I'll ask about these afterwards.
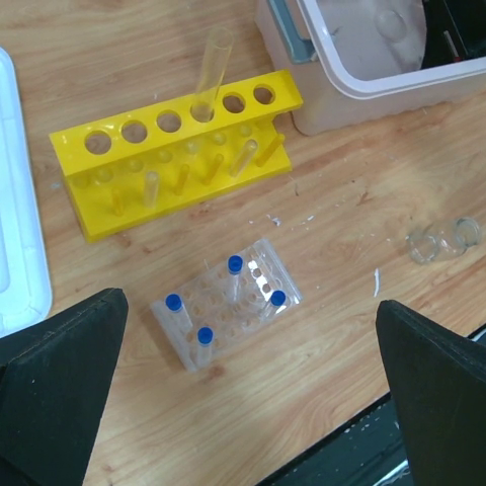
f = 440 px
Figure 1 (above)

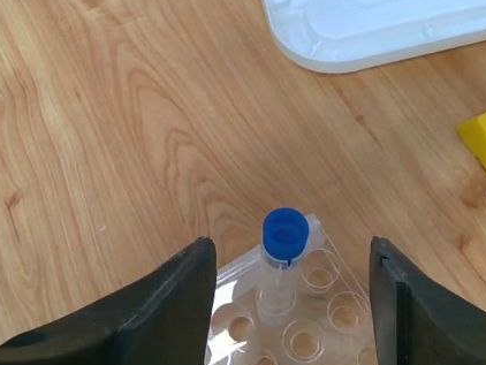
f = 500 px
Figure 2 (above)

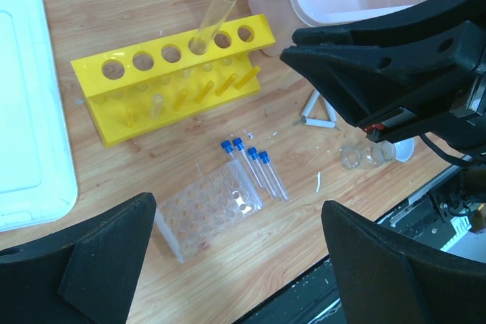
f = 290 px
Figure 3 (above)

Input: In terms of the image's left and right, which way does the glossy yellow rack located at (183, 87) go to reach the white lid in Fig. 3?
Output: Left
